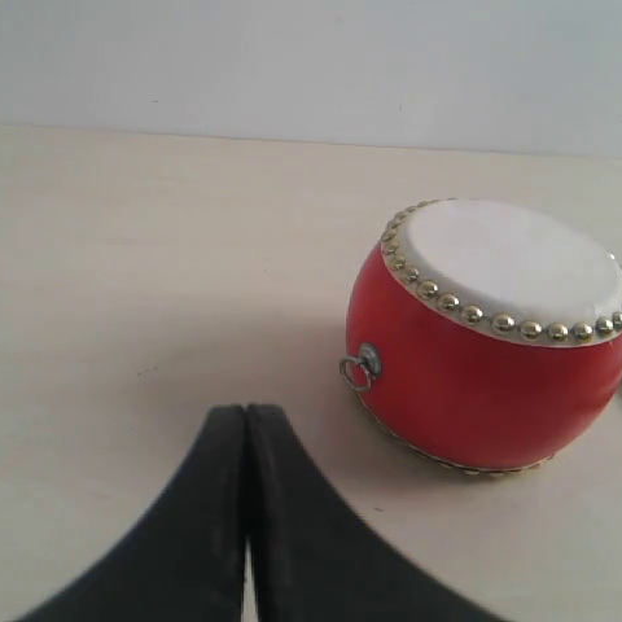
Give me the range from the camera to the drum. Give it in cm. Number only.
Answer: 27.9
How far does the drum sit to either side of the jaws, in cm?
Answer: right: 10.8
